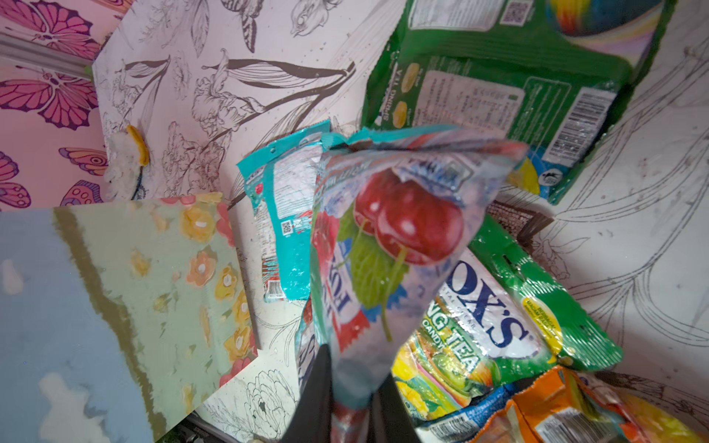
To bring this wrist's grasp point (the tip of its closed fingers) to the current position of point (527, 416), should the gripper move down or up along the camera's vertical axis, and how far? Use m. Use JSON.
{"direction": "down", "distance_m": 0.059}

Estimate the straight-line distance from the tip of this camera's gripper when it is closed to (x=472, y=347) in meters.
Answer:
0.11

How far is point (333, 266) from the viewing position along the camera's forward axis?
8.7cm

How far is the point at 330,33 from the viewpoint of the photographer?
0.780ft

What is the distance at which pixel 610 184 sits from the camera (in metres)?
0.15

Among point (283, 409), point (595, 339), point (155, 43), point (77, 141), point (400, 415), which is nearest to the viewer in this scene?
point (400, 415)

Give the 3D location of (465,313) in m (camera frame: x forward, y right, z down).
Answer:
(0.161, 0.076, 0.059)

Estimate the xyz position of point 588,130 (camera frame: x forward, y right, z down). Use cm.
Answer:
(12.9, 12.5, -4.1)

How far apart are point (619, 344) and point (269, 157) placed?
31.2cm

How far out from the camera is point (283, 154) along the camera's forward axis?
0.857 feet

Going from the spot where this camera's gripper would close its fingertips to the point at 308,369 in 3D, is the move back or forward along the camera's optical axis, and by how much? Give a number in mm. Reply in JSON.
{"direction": "forward", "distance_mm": 41}

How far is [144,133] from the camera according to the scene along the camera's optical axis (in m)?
0.46

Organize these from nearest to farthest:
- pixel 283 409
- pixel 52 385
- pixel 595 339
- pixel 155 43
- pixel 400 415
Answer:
pixel 400 415 → pixel 595 339 → pixel 52 385 → pixel 283 409 → pixel 155 43

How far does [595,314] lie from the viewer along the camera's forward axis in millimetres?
157

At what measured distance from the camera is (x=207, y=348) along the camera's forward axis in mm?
268

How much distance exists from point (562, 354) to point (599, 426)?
0.03 m

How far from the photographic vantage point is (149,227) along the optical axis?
235 millimetres

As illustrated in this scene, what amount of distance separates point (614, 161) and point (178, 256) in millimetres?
352

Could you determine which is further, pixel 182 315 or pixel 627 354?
pixel 182 315

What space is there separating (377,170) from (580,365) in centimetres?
16.2

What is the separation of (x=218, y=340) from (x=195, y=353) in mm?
27

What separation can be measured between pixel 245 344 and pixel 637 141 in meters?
0.39

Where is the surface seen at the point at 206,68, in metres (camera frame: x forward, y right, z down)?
(0.344, -0.194, -0.189)

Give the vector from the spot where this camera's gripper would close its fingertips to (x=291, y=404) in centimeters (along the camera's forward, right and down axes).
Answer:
(22.4, -7.1, 17.4)

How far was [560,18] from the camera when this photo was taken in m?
0.13

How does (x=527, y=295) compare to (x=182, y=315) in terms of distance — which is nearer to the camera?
(x=527, y=295)

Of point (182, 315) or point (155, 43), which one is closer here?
point (182, 315)
